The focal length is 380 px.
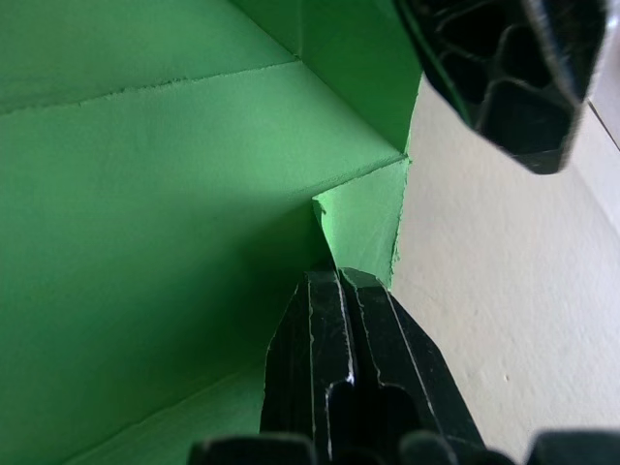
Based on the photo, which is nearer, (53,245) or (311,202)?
(53,245)

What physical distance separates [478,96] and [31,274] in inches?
3.65

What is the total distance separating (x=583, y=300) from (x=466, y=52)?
144 mm

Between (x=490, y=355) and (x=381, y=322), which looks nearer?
(x=381, y=322)

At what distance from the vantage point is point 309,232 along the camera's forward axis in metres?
0.104

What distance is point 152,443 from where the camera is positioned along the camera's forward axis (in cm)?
7.6

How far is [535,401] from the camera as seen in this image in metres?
0.127

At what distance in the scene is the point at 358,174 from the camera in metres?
0.115

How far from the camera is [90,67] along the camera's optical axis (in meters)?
0.093

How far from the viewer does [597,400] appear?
0.461ft

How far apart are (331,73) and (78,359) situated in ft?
0.326

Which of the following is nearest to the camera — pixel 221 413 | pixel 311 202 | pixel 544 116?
pixel 544 116

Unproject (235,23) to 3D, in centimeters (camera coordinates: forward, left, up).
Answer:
(11.7, 2.3, 6.4)

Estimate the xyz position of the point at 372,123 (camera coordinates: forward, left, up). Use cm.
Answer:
(12.4, -2.0, 3.5)

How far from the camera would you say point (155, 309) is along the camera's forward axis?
83 mm

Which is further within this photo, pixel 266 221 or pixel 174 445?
pixel 266 221

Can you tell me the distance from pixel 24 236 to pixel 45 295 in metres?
0.013

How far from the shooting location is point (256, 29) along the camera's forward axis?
0.119 m

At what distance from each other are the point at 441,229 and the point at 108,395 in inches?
4.16

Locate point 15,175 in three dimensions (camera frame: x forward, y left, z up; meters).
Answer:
(0.080, 0.063, 0.012)

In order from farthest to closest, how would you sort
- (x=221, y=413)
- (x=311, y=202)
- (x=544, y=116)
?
(x=311, y=202)
(x=221, y=413)
(x=544, y=116)

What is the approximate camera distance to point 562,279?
0.156 m
